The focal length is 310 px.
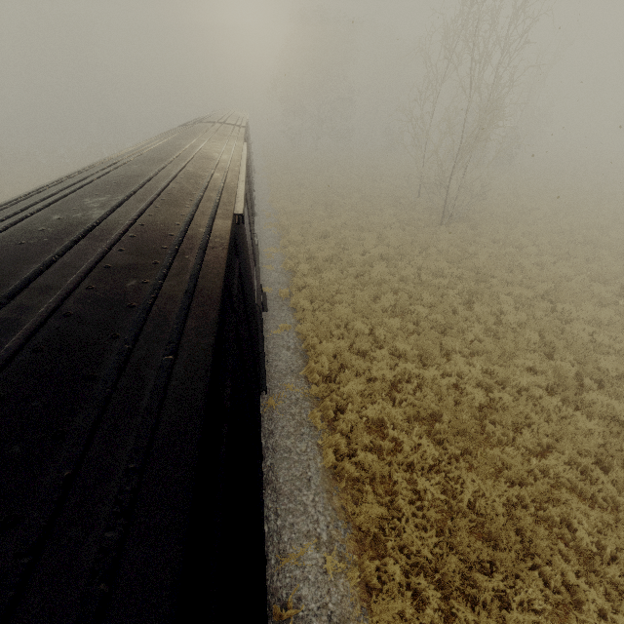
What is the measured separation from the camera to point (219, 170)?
618 cm

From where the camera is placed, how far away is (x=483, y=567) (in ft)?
17.7

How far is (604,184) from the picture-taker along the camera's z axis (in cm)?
2492

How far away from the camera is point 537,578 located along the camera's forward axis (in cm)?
500

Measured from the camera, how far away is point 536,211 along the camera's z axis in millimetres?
18969

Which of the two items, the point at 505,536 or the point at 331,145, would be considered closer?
the point at 505,536

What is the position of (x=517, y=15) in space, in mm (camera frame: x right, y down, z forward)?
(9816, -14199, 14922)

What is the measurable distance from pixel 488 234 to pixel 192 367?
19.2 meters

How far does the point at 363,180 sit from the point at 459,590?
87.9 feet

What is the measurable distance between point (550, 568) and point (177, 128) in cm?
1809

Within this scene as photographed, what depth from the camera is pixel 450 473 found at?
21.4 feet

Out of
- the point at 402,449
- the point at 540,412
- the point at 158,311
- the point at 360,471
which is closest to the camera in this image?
the point at 158,311

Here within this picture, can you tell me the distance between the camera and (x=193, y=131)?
1108 centimetres

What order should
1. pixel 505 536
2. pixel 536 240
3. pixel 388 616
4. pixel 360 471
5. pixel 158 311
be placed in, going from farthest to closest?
pixel 536 240 > pixel 360 471 > pixel 505 536 > pixel 388 616 > pixel 158 311

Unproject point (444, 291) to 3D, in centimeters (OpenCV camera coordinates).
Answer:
(518, -82, 1224)

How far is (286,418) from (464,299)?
857cm

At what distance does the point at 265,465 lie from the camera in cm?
632

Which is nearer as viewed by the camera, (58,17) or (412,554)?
(412,554)

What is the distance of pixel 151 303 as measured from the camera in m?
2.17

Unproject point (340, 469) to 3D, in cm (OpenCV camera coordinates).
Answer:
(60, 327, 648)

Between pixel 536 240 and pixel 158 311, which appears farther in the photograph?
pixel 536 240

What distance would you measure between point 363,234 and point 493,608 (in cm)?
1505
